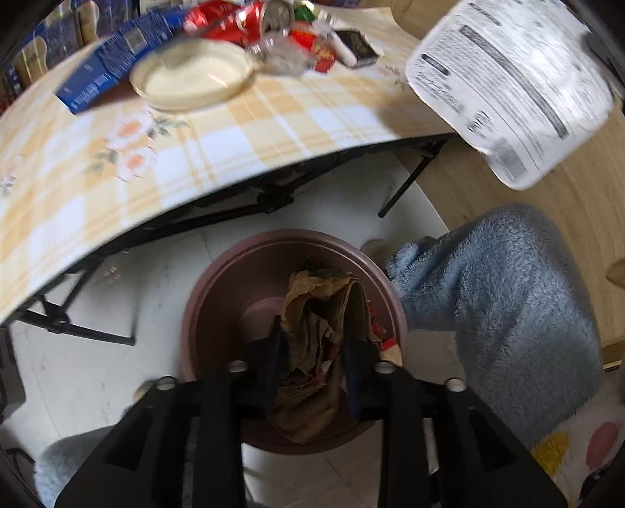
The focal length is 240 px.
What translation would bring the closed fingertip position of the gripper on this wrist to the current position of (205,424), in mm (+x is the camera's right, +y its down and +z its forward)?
(-27, 7, -84)

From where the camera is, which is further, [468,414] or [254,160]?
[254,160]

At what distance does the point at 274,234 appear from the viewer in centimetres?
27.1

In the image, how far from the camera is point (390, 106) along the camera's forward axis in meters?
0.170

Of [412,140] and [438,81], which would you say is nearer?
[438,81]

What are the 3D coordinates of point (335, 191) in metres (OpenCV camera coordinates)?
(0.080, -0.219, 0.747)

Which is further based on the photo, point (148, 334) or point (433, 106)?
point (148, 334)

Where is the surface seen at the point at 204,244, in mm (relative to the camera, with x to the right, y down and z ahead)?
(-281, -39, 591)

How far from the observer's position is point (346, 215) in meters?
0.725

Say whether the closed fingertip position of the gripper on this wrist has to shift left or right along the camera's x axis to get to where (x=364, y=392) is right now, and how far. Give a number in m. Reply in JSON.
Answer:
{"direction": "right", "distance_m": 0.017}

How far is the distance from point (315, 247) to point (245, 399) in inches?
9.21

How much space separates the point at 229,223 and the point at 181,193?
1.824 feet

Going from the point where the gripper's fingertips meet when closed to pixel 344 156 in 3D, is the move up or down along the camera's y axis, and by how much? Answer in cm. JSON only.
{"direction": "up", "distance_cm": 9.8}

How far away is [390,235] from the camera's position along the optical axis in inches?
29.22

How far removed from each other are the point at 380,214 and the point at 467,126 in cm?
66.6

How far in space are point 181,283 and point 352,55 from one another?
0.584 m

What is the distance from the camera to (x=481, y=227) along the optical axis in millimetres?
260

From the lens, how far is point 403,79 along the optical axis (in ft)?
0.689

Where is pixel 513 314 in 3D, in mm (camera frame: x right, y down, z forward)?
(212, 58, 180)

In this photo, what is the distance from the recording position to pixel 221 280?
0.829 ft

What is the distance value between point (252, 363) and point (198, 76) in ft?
0.670

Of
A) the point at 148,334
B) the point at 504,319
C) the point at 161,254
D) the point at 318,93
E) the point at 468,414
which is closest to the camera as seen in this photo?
the point at 468,414

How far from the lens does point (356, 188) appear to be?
77.4 centimetres

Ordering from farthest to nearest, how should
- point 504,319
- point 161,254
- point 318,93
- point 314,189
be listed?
point 314,189
point 161,254
point 504,319
point 318,93

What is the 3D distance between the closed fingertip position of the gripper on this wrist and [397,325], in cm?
18.6

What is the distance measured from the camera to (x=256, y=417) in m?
0.061

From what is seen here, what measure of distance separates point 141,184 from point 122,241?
0.103 feet
